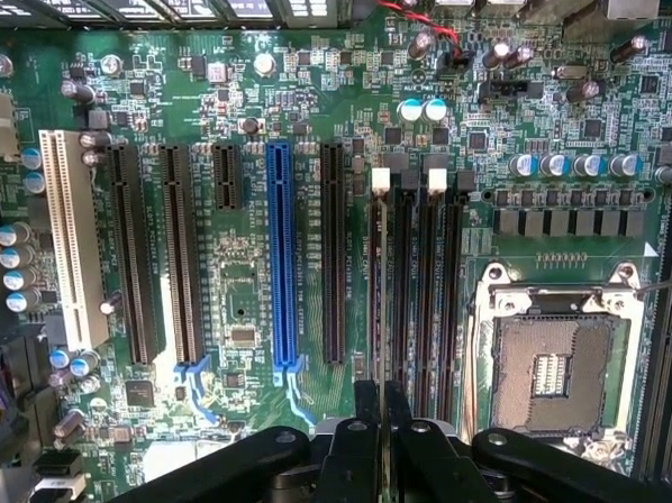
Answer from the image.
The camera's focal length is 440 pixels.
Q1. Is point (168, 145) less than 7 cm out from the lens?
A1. No

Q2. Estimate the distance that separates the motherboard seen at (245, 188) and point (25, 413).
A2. ~12.7 cm

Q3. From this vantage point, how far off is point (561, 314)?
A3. ~18.6 cm

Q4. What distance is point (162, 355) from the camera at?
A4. ~19.4 cm

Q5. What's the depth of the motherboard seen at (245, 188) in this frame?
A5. ~18.0 cm

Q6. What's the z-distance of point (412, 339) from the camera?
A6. ~19.0 cm

